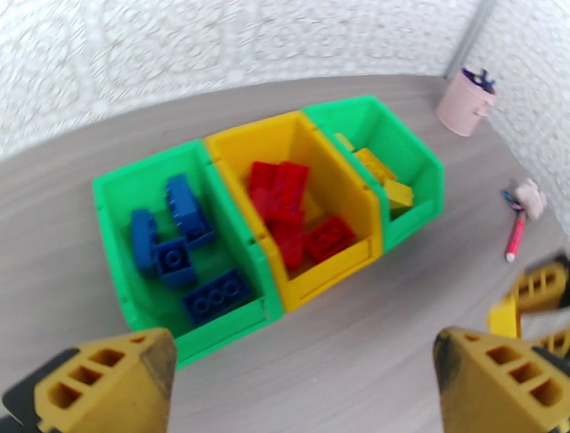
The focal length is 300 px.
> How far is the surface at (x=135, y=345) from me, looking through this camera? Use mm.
71 millimeters.
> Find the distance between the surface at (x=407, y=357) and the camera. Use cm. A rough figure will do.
27 centimeters.
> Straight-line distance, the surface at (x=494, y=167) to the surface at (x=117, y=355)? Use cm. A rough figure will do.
63 centimeters.
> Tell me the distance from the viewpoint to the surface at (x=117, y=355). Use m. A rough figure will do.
0.07 meters.
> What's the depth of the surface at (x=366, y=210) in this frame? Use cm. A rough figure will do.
29 centimeters.
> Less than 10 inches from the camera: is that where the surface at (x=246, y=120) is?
No.
